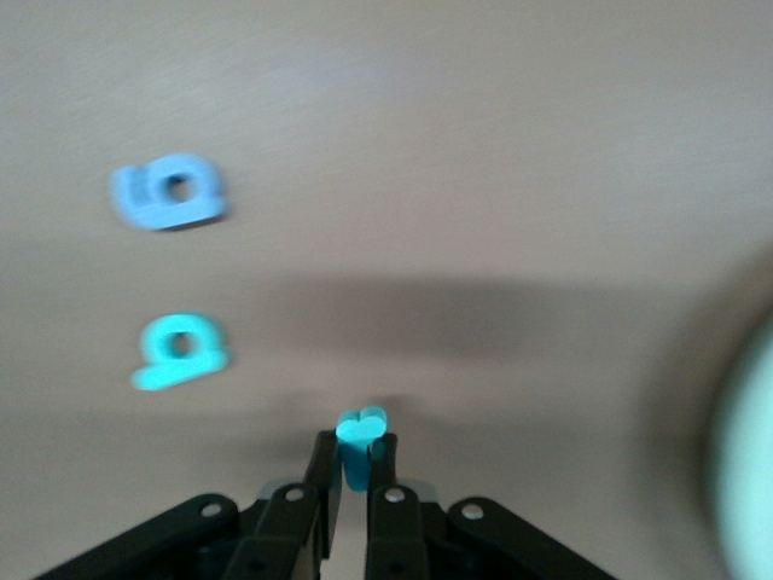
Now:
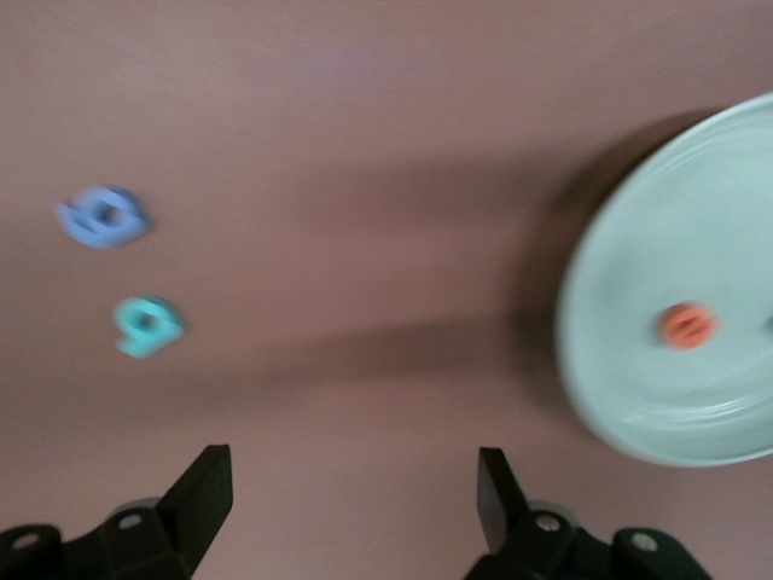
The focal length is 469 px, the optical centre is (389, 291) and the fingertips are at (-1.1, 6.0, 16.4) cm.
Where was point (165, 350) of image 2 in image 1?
[191, 387]
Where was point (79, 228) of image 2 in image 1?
[131, 200]
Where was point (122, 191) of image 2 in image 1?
[209, 163]
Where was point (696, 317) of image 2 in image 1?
out of view
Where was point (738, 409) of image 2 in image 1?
out of view
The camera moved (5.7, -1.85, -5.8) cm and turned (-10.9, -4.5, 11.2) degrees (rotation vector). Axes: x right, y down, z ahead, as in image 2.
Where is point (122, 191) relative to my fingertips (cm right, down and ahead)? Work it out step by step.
Match in image 1: (209, 163)
Lens distortion: small
With the camera's turn undone = (209, 163) rotated by (10.9, 4.5, -11.2) degrees = (209, 103)
Disparity in y = 103 − 191 = -88 px
Pixels from centre = 103 − 291 = -188 px
Depth = (focal length × move down − pixels from centre × move ahead) / disparity = (469 × (-1.85) − (-188) × (-5.8)) / (-88) = (-867.65 − 1090.4) / (-88) = -1958.05 / (-88) = 22.3 cm
Right of the camera = (x − centre x) × depth / focal length = (122 − 389) × 22.3 / 469 = -12.7 cm
Down from the camera = (y − centre y) × depth / focal length = (191 − 291) × 22.3 / 469 = -4.8 cm
Offset = (right, down, depth) − fingertips = (-12.7, -4.8, 22.3) − (-1.1, 6.0, 16.4) = (-11.6, -10.8, 5.9) cm
Would the fingertips close on that exact spot? no
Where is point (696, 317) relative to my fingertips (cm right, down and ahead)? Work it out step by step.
Match in image 1: out of view, so can't triangulate
Estimated depth ≈ 25.0 cm
Right of the camera = (x − centre x) × depth / focal length = (696 − 389) × 25.0 / 469 = 16.4 cm
Down from the camera = (y − centre y) × depth / focal length = (317 − 291) × 25.0 / 469 = 1.4 cm
Offset = (right, down, depth) − fingertips = (16.4, 1.4, 25.0) − (-1.1, 6.0, 16.4) = (17.5, -4.6, 8.6) cm
Would the fingertips close on that exact spot? no
